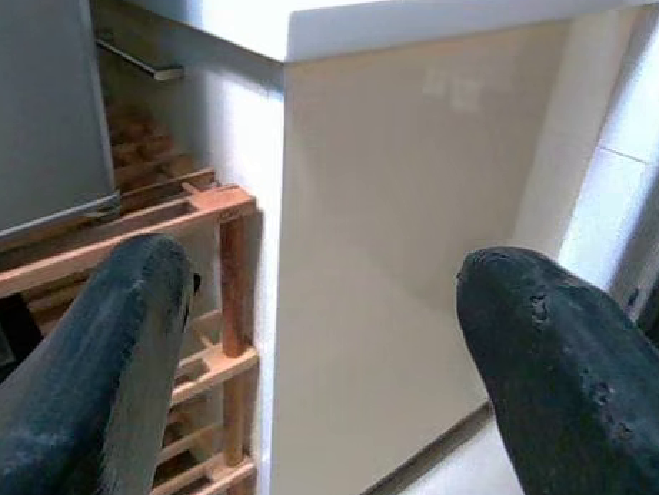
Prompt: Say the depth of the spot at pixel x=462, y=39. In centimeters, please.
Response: ~51.0 centimeters

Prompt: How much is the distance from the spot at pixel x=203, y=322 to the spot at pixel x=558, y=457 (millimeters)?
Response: ~567 millimeters

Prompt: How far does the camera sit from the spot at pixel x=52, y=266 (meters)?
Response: ~0.382 meters

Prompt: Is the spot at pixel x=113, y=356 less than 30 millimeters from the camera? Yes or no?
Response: no

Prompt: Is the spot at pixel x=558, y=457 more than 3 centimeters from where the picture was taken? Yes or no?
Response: yes

